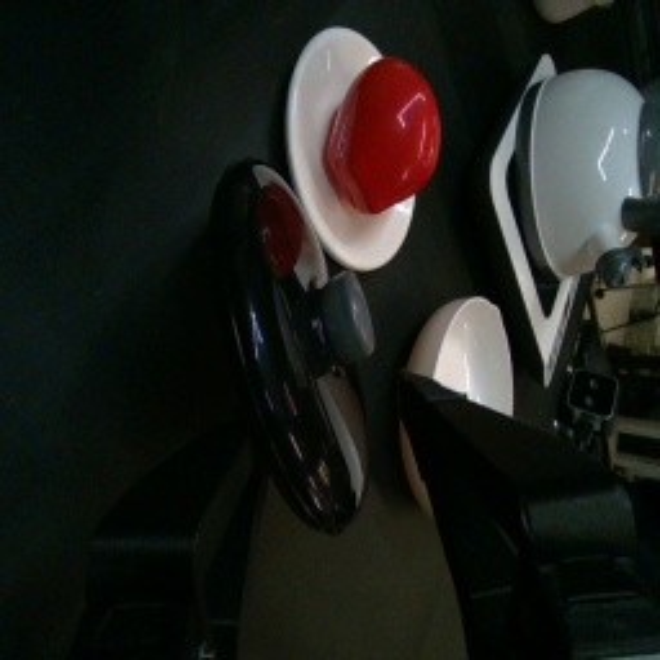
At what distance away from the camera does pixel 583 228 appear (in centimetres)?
28.7

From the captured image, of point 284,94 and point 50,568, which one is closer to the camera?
point 50,568

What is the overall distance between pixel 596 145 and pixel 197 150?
0.262 meters

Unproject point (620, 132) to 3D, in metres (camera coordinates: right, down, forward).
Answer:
(0.194, -0.101, 0.269)

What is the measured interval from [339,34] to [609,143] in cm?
19.4

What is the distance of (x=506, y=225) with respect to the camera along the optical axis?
11.61 inches

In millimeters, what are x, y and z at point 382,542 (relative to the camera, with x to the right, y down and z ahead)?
(33, 102, 261)

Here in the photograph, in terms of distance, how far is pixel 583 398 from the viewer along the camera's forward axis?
0.444m

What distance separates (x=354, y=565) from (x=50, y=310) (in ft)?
0.624

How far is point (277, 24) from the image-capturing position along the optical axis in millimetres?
201

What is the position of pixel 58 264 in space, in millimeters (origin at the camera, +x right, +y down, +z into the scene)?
(-99, -19, 145)

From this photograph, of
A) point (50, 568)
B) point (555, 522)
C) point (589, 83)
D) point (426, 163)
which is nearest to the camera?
point (555, 522)

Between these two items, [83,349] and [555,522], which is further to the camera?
[83,349]

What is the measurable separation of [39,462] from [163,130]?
0.107 meters

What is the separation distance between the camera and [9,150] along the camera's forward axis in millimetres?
135

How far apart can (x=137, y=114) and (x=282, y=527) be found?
0.521 feet

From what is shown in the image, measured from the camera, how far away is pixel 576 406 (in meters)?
0.443

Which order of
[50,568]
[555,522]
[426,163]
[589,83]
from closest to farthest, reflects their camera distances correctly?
[555,522]
[50,568]
[426,163]
[589,83]

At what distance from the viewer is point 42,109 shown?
141 millimetres

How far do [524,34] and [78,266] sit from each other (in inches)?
15.77

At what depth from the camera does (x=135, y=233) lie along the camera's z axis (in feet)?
0.528

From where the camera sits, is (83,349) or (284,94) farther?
(284,94)

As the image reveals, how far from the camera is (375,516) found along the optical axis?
25.5 cm
